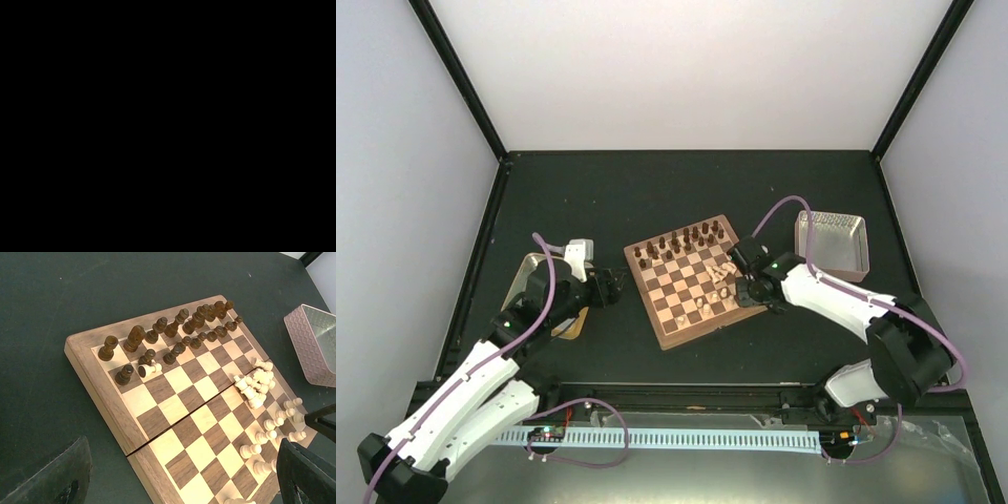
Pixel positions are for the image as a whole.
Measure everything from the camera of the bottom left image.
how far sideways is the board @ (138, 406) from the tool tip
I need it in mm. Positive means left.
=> +52
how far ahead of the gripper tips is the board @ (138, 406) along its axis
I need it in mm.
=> 156
